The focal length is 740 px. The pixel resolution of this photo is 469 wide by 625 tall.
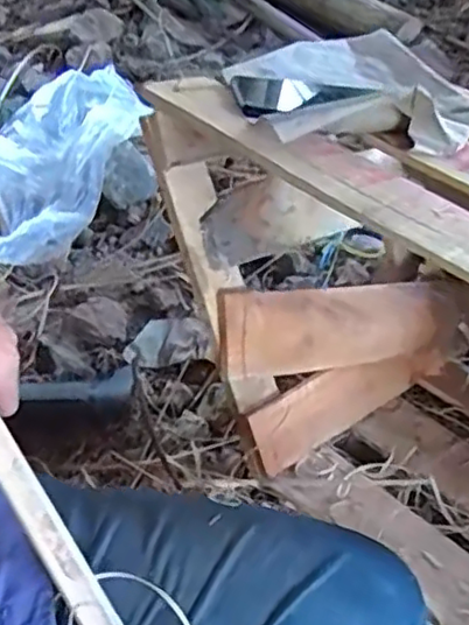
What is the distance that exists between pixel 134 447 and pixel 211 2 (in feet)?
3.378

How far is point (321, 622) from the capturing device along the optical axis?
0.448 m

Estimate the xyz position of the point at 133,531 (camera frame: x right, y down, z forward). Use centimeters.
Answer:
(-6.6, 14.2, 47.3)

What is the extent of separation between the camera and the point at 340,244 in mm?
983

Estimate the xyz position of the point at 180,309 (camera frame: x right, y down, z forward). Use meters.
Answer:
(-0.067, -0.003, 0.907)

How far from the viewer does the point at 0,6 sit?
4.800 ft

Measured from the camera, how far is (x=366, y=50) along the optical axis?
75.9cm

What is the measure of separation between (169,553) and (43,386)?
37.3cm

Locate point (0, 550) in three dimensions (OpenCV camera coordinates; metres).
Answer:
(-0.143, 0.146, 0.444)

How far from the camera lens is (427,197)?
1.808 feet

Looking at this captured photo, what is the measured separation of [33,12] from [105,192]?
2.066 ft

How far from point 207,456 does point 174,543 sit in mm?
300

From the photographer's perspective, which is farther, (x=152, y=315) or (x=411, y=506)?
(x=152, y=315)

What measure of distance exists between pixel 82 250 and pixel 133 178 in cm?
12.0

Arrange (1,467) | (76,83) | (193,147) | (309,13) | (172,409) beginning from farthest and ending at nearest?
(309,13) > (76,83) > (172,409) > (193,147) > (1,467)

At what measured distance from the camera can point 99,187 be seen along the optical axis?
97.9cm

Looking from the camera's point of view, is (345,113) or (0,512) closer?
(0,512)

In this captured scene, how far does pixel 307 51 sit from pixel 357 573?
0.511 metres

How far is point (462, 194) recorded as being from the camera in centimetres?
56.8

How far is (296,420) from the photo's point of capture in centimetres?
71.7

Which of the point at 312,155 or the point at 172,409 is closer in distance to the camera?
the point at 312,155

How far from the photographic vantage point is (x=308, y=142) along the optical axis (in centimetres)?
59.0

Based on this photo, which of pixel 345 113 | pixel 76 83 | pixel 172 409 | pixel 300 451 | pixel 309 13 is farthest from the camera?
pixel 309 13
